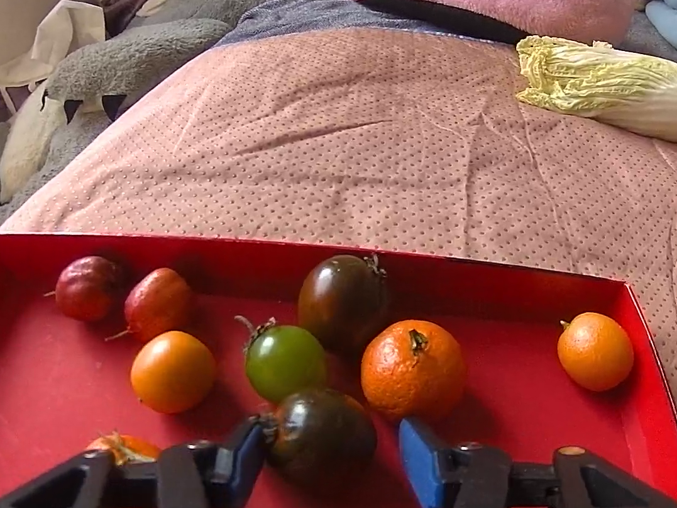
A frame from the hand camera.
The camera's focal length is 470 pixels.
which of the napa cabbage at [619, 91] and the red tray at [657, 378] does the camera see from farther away the napa cabbage
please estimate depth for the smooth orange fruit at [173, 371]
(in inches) approx. 7 inches
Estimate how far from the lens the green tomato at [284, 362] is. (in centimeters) approx. 17 centimeters
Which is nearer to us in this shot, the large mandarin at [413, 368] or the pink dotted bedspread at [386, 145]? the large mandarin
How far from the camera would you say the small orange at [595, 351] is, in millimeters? approx. 176 millimeters
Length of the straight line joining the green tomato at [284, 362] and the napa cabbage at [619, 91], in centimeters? approx. 37 centimeters
